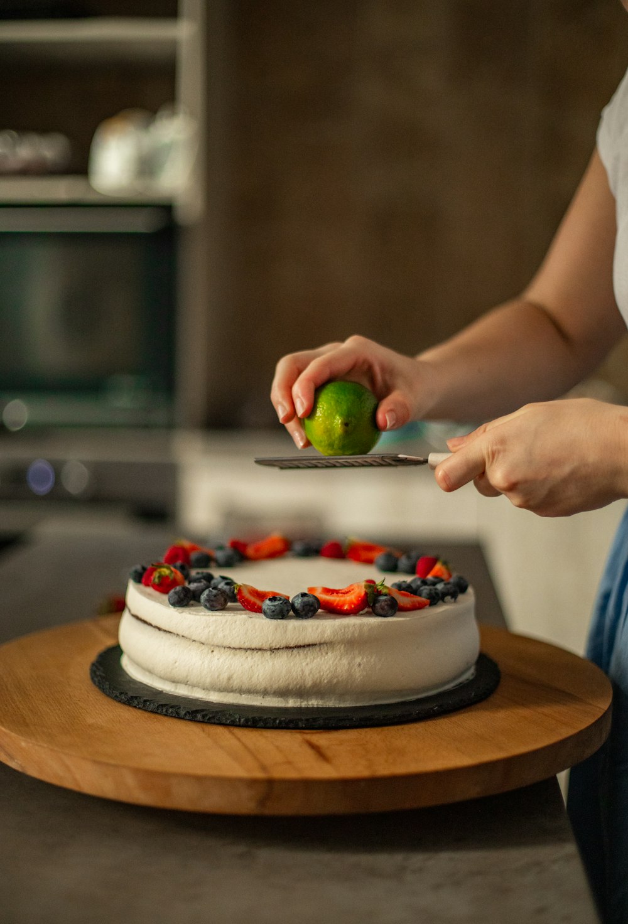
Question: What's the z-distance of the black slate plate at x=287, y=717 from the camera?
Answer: 95.4 centimeters

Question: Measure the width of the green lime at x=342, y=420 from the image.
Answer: 5.1 centimeters

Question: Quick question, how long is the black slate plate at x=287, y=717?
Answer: 25.9 centimeters

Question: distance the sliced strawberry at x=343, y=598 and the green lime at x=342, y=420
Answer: 17.1 centimeters

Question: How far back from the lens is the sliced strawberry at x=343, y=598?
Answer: 101.9 centimeters

